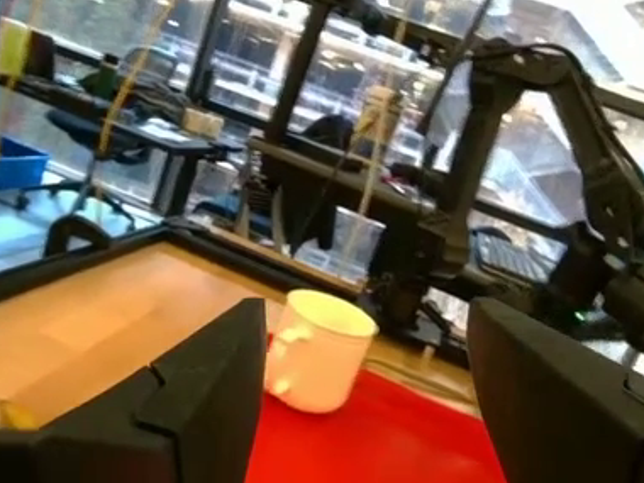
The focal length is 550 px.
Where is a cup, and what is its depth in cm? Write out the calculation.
Location: (319, 349)
Endpoints: (294, 407), (338, 298)
Size in the image = √((338 − 294)² + (407 − 298)²) = 118 px
True size ≈ 11.5 cm
Depth = focal length × true size / size in the image = 550 × 11.5 / 118 = 53.6 cm
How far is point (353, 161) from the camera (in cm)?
125.3
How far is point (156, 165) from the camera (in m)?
3.484
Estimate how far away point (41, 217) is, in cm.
324.6
